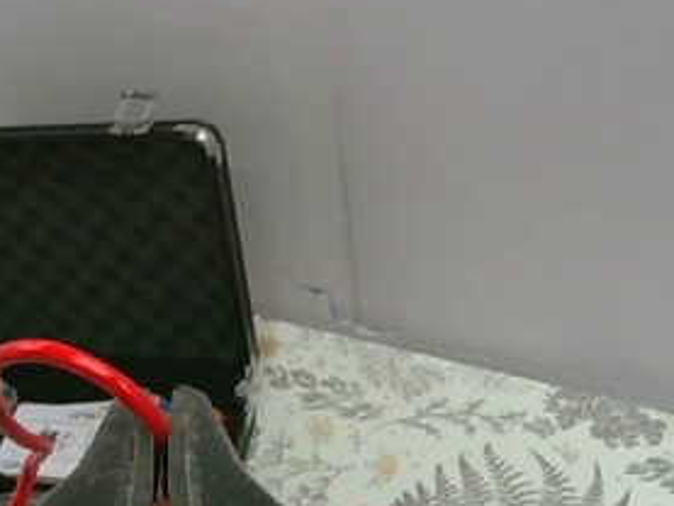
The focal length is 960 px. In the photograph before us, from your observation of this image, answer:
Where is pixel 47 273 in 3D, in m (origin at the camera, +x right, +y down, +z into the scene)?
(-0.226, 0.016, 0.724)

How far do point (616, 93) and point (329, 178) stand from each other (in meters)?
0.212

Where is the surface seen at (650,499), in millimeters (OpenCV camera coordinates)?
(201, 161, 656)

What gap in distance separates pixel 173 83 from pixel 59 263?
0.163 m

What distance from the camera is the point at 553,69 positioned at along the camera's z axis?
1.926 feet

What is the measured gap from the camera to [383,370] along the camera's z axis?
765 mm

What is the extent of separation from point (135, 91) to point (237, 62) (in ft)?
0.320

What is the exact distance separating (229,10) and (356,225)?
0.188 metres

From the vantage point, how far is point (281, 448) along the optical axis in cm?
71.9

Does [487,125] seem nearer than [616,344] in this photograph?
Yes

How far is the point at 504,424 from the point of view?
2.342 feet

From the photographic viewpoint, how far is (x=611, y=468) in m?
0.677

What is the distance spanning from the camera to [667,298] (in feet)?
2.185

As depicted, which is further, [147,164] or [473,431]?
[473,431]

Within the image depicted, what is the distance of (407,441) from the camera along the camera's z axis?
712mm

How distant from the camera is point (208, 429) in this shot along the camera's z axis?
121 mm

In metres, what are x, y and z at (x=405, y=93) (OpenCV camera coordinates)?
(0.041, -0.102, 0.637)

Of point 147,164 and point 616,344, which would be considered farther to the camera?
point 616,344

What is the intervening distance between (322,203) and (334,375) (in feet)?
0.457

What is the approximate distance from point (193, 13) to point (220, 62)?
3.9 cm

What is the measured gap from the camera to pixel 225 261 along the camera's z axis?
68.0cm
